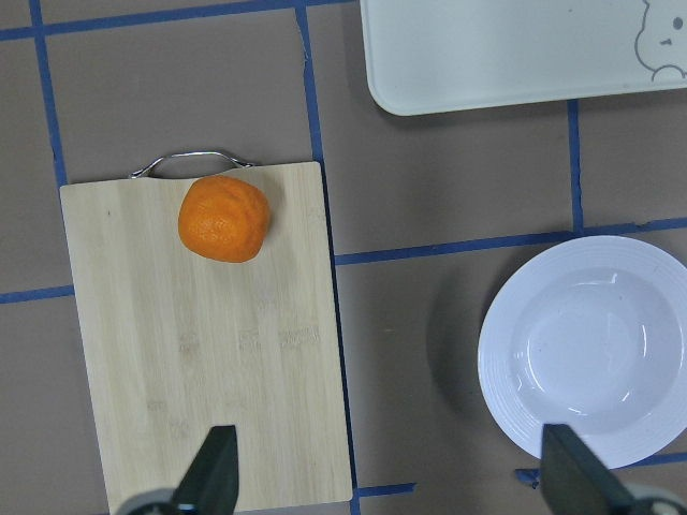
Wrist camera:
Can you see whether the orange seen at (x=222, y=219) or the white round plate seen at (x=588, y=346) is farther from the camera?
The white round plate.
how far between the orange seen at (x=222, y=219) and the white round plate seen at (x=588, y=346)
364 millimeters.
The surface at (x=300, y=395) is how far from the camera?
476 millimeters.
